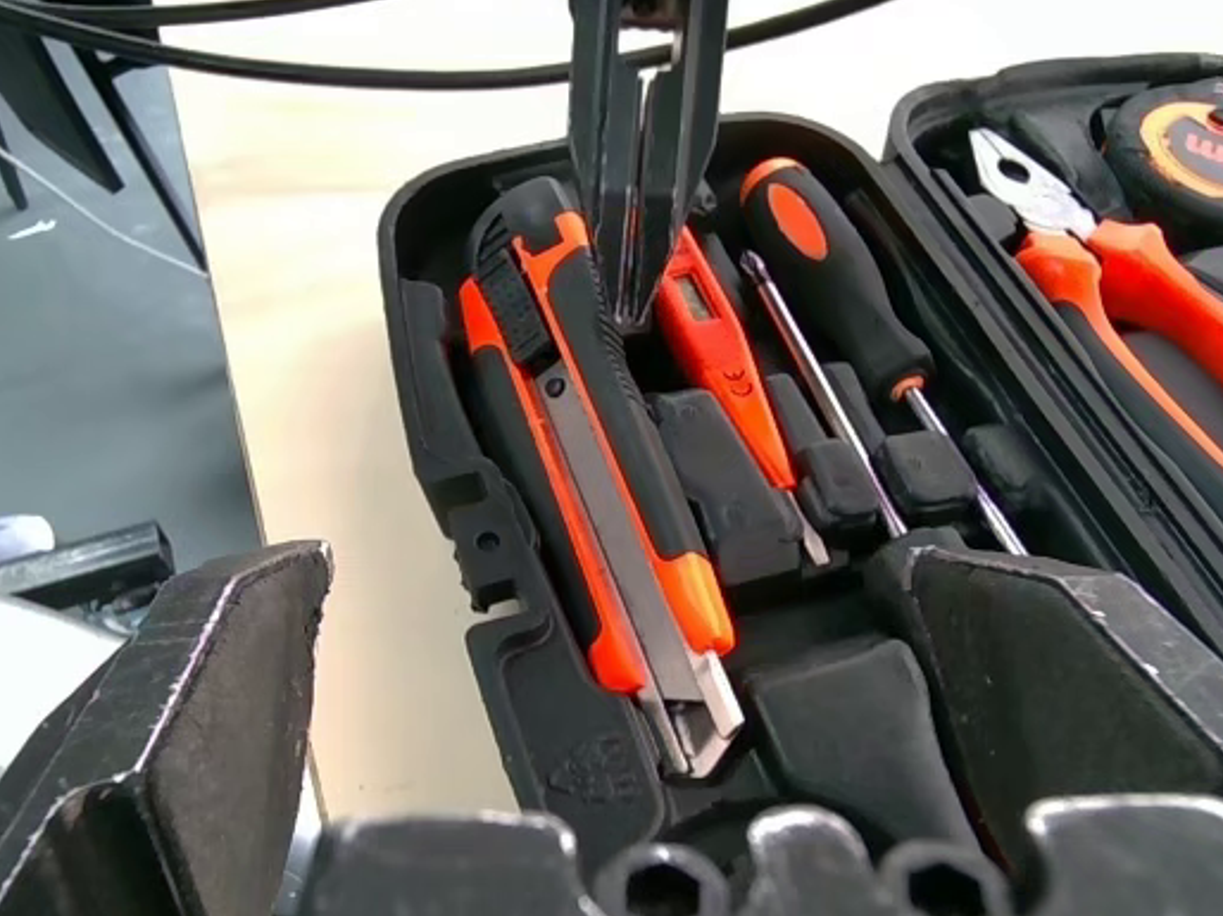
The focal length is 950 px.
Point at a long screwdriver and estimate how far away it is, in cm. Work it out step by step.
Pixel: (819, 258)
Edges: (808, 326), (881, 281)
Apparent size = sqrt((881 - 808)^2 + (326 - 281)^2) = 86 px
Real size ≈ 2.1 cm
Depth = focal length * real size / apparent size = 950 * 2.1 / 86 = 23.2 cm
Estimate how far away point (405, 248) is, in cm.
24.2
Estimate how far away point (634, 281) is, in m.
0.206
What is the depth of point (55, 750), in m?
0.060
